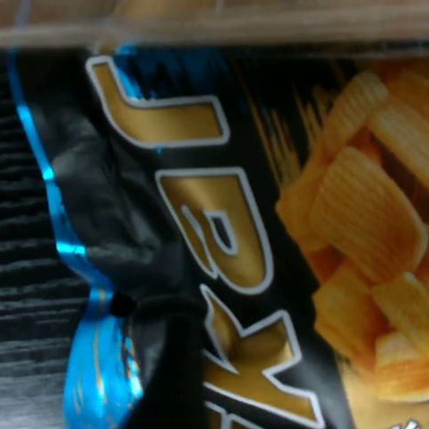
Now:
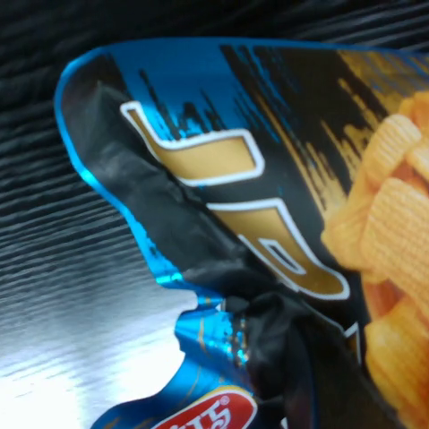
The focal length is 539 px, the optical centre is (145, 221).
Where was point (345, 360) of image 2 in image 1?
on the gripper
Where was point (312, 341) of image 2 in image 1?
on the gripper
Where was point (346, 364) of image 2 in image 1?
on the gripper
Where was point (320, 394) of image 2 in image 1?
on the gripper
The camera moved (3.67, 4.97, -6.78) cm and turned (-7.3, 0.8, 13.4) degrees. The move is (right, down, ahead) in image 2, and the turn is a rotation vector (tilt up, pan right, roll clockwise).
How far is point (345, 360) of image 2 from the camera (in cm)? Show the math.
Same point in image 1: it moves with the camera, so can't triangulate
Depth by eye ≈ 9.1 cm
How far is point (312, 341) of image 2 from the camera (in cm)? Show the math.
Same point in image 1: it moves with the camera, so can't triangulate
Depth by eye ≈ 9.9 cm
